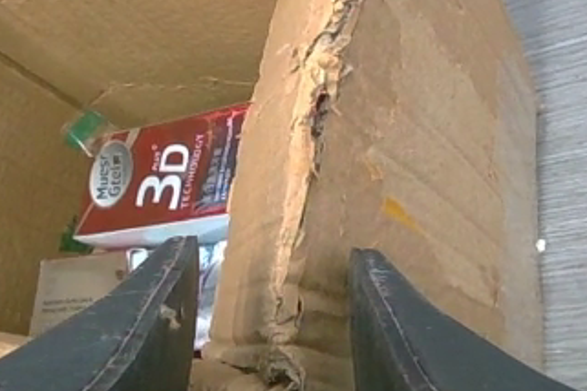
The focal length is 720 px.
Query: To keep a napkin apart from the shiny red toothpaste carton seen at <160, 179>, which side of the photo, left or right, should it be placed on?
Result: Right.
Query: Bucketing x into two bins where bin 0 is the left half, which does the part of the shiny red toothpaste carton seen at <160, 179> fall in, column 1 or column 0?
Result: Column 0.
